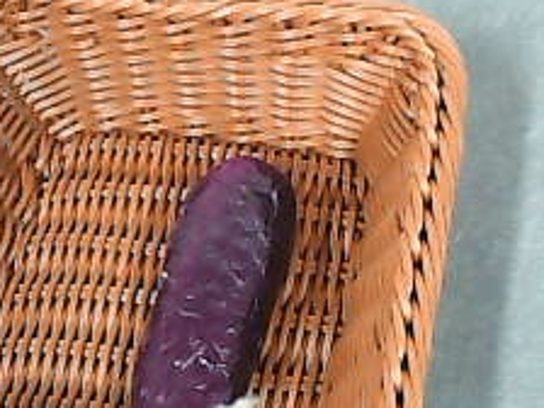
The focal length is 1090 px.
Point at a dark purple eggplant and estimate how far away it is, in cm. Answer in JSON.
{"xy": [231, 246], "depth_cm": 35.9}
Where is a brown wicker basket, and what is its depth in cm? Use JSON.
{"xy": [64, 108], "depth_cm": 42.8}
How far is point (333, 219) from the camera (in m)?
0.403
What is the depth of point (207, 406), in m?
0.342
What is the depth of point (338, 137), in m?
0.407
